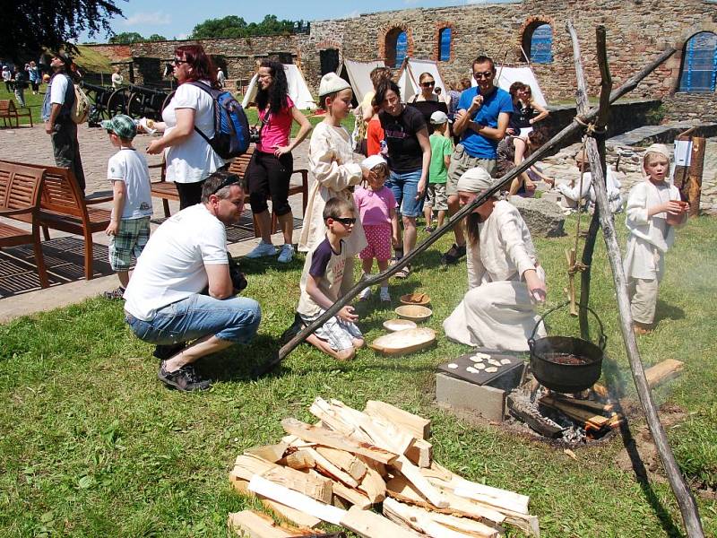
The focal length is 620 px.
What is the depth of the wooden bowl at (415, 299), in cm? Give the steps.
Endpoints: (400, 297), (430, 299)
Actual size ≈ 28.5 cm
Size in the image = √((430 − 400)² + (299 − 297)²) = 30 px
Distance from the camera = focal length × actual size / size in the image = 620 × 28.5 / 30 = 589.0 cm
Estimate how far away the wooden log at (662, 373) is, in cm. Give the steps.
Endpoints: (647, 381), (682, 362)
Actual size ≈ 29.4 cm
Size in the image = √((682 − 647)² + (381 − 362)²) = 40 px
Distance from the camera = focal length × actual size / size in the image = 620 × 29.4 / 40 = 455.7 cm
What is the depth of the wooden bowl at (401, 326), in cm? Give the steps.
Endpoints: (383, 327), (415, 322)
Actual size ≈ 27.9 cm
Size in the image = √((415 − 383)² + (327 − 322)²) = 32 px
Distance from the camera = focal length × actual size / size in the image = 620 × 27.9 / 32 = 540.6 cm
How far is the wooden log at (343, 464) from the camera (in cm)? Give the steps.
Endpoints: (318, 446), (363, 478)
Actual size ≈ 29.0 cm
Size in the image = √((363 − 318)² + (478 − 446)²) = 55 px
Distance from the camera = focal length × actual size / size in the image = 620 × 29.0 / 55 = 326.9 cm
